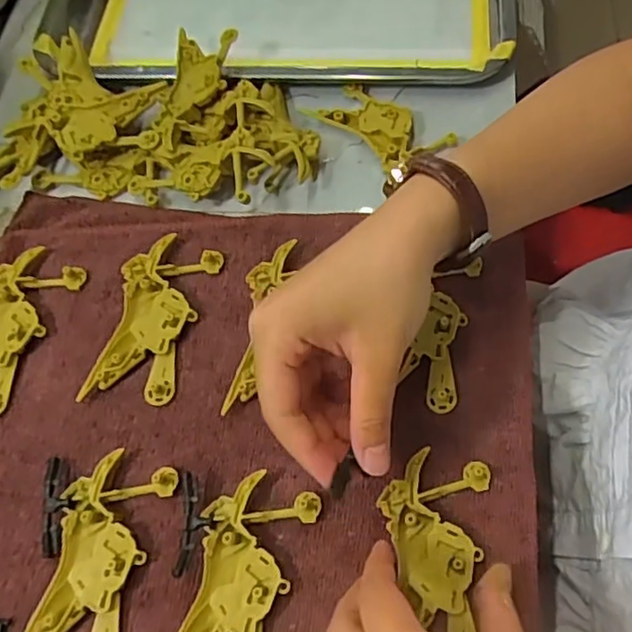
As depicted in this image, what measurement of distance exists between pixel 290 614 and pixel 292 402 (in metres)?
0.111

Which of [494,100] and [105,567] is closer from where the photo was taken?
[105,567]

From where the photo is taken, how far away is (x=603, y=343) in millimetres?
365

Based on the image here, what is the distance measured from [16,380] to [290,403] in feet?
0.645

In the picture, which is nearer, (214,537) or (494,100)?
(214,537)

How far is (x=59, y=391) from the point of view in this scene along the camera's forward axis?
0.373 m

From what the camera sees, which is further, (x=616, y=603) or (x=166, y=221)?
(x=166, y=221)

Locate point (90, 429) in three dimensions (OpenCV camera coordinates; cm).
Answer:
(-12.0, 6.2, 36.0)

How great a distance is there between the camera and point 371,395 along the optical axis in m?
0.262

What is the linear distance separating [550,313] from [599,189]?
0.102 m

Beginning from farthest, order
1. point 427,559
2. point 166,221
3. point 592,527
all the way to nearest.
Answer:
point 166,221
point 592,527
point 427,559

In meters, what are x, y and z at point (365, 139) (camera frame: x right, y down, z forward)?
(0.035, -0.119, 0.412)

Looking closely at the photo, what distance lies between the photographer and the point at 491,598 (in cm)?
26.1

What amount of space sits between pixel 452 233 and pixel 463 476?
0.415 ft

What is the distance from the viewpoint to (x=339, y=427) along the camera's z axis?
0.969 ft

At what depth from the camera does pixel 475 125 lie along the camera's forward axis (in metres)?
0.417

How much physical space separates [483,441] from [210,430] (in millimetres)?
148

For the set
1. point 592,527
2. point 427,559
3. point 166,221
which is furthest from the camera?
point 166,221

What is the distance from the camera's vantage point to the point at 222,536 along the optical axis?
0.315 meters

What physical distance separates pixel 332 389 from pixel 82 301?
0.589 feet

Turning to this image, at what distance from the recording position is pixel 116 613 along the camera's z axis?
31.5 centimetres

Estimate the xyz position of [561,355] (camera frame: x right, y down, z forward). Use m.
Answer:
(0.158, 0.025, 0.376)

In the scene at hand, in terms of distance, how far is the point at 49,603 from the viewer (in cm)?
31.9
